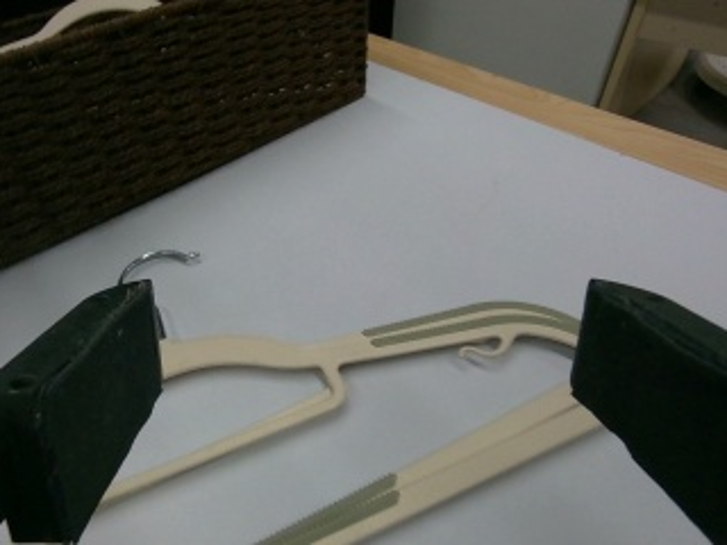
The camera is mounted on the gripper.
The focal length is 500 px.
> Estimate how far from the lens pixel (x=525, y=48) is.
Roughly 141.6 centimetres
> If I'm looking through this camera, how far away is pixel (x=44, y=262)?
Roughly 31.2 centimetres
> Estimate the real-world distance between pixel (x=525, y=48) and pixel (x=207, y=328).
Roughly 142.4 centimetres
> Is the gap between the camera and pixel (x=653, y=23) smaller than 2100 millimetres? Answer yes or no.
Yes
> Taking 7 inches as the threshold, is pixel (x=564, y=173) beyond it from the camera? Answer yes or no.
Yes
